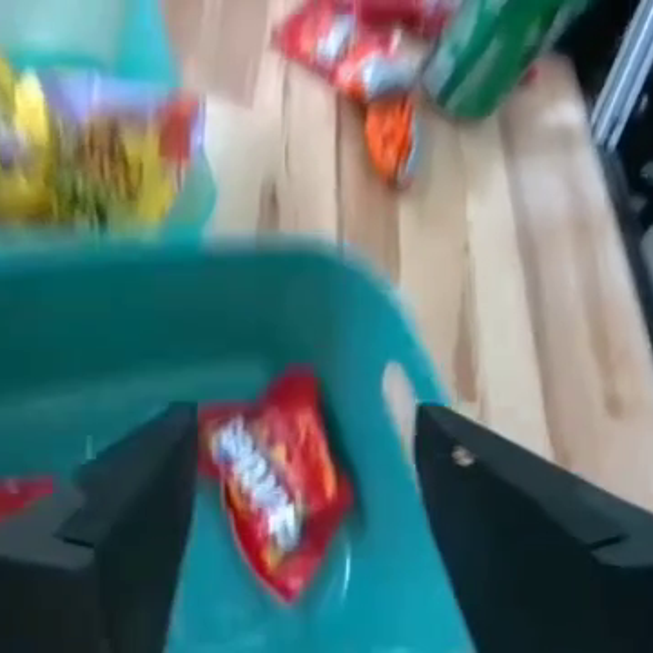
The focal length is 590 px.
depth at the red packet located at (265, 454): 237 millimetres
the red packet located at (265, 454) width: 46 millimetres
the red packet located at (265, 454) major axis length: 69 millimetres
